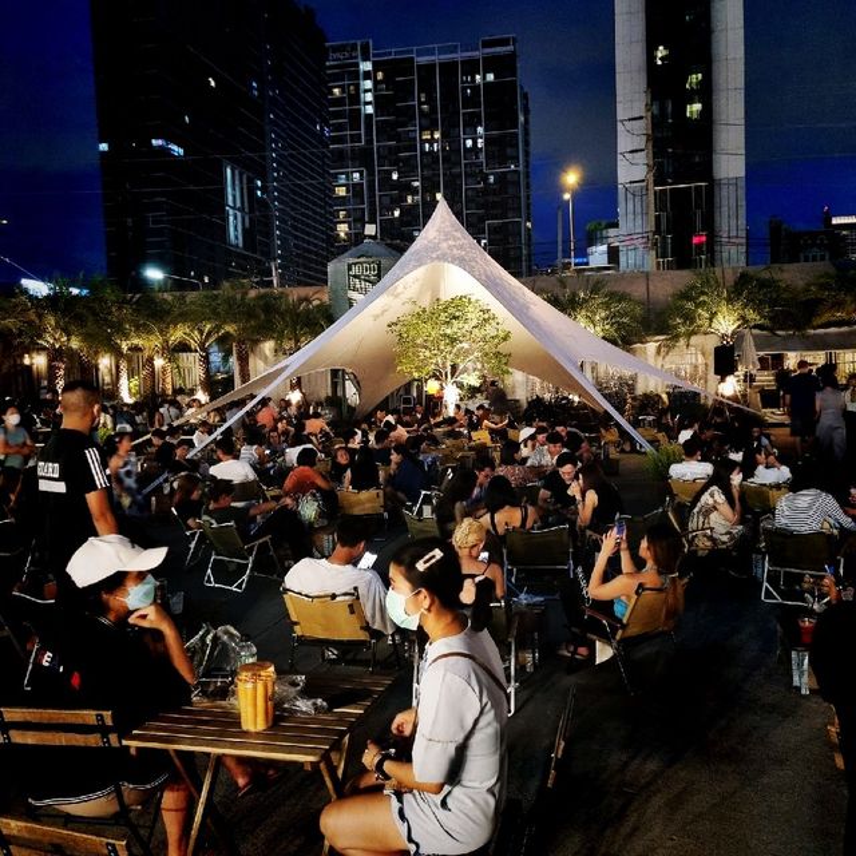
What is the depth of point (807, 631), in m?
4.199
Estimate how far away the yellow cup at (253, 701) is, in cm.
273.6
